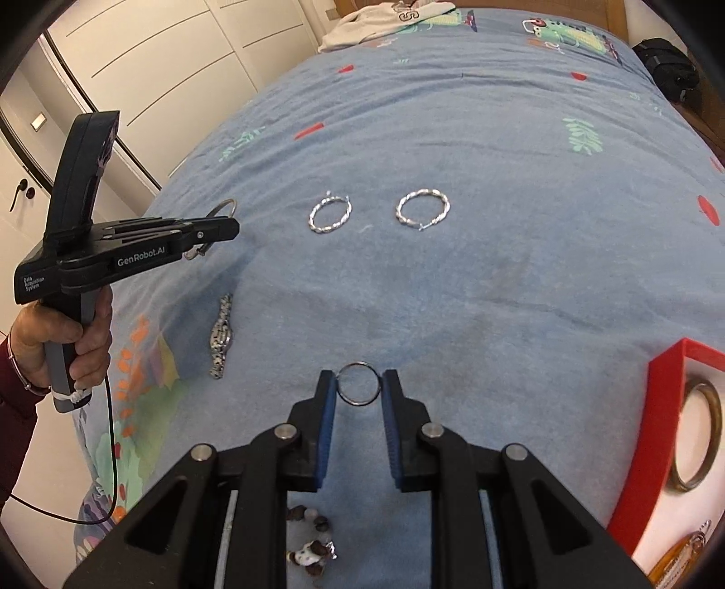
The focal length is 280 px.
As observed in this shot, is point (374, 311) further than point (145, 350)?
No

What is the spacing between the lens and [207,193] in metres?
0.345

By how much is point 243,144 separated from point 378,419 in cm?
49.2

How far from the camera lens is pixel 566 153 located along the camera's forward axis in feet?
0.599

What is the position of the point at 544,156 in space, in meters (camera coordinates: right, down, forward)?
(0.173, -0.138, 0.187)

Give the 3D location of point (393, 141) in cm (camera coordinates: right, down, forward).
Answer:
(3.7, -17.2, 25.4)

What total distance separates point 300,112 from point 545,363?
0.500 metres

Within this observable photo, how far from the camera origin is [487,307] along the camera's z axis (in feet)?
0.473

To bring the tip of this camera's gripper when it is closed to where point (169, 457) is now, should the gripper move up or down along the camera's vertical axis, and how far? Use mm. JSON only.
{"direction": "down", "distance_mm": 94}

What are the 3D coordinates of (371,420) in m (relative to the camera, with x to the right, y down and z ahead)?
(0.007, 0.062, 0.140)

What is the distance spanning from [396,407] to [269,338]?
0.122m

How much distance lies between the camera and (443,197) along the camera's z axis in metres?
0.191

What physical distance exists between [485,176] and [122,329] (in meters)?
0.467

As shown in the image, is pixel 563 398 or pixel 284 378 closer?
pixel 563 398

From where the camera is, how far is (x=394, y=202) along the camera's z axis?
8.10 inches

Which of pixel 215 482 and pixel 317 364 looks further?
pixel 317 364

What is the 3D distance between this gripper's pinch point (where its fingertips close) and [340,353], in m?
0.037

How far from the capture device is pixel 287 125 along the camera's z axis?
37.5cm

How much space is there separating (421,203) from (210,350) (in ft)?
0.674

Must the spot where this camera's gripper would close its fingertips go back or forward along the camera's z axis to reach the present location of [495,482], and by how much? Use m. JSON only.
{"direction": "back", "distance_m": 0.067}

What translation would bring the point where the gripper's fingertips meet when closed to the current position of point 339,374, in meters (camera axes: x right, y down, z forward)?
(-0.012, 0.004, 0.029)

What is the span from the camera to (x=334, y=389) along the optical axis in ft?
0.363

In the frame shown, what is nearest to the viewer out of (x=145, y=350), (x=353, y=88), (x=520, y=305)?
(x=520, y=305)

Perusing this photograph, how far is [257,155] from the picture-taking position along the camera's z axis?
349mm

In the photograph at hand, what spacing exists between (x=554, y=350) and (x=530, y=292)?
37 millimetres

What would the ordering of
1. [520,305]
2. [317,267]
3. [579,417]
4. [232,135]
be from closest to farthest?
[579,417] < [520,305] < [317,267] < [232,135]

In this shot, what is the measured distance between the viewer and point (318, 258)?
0.668 ft
